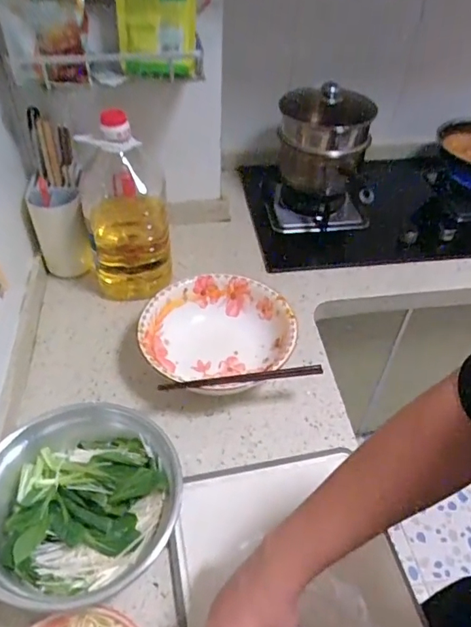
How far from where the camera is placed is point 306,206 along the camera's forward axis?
1.14 metres

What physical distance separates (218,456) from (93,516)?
0.20 m

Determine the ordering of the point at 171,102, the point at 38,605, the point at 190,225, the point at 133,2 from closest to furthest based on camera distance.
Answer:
the point at 38,605, the point at 133,2, the point at 171,102, the point at 190,225

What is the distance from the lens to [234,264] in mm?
1078

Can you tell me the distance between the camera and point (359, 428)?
1578 millimetres

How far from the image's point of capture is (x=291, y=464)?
2.354ft

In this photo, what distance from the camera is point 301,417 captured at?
788 mm

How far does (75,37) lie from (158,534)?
0.73 meters

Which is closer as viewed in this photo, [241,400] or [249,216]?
[241,400]

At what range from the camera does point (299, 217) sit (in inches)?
45.09

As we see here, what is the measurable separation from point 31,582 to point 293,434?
0.41 metres

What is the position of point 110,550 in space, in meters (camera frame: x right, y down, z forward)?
(-0.156, 0.296, 0.606)

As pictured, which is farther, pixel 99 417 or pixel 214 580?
pixel 99 417

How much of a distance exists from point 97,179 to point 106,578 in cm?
66.4

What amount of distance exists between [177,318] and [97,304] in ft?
0.60

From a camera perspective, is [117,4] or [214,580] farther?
[117,4]

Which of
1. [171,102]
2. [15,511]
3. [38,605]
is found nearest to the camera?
[38,605]

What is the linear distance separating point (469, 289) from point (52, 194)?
0.85 metres

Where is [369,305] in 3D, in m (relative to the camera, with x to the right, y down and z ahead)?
(0.279, -0.016, 1.012)

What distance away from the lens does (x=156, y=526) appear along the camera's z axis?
2.042 ft

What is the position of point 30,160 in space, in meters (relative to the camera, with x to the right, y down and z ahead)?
(-0.380, -0.284, 0.901)

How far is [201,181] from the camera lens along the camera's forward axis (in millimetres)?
1127

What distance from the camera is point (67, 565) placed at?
597 mm
